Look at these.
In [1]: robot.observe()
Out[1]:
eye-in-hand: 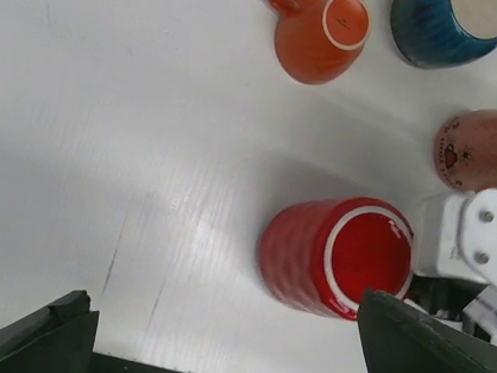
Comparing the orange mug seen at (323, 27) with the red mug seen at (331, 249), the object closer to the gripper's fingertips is the red mug.
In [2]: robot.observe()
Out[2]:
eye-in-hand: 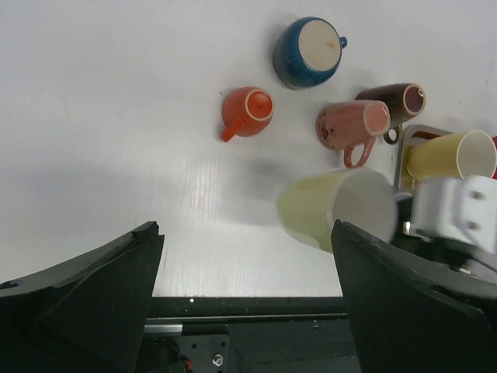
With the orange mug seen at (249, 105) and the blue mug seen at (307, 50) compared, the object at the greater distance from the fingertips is the blue mug.
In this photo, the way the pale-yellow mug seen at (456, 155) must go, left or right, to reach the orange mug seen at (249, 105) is left.
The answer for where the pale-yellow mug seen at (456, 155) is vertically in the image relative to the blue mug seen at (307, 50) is down.
